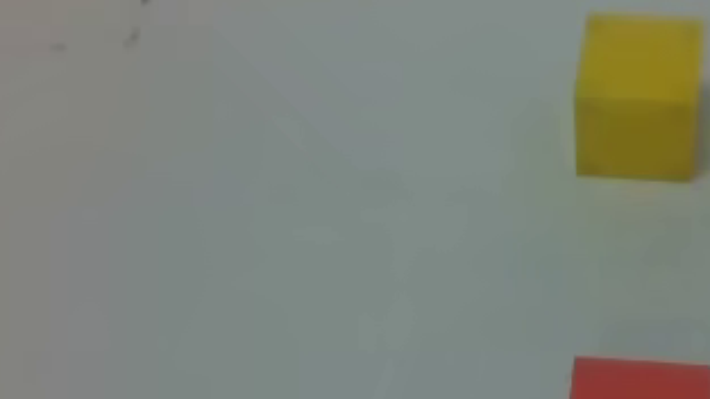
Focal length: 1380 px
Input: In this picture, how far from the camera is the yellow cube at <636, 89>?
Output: The yellow cube at <636, 89> sits about 0.455 m away.
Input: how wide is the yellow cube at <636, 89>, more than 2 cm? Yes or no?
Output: Yes
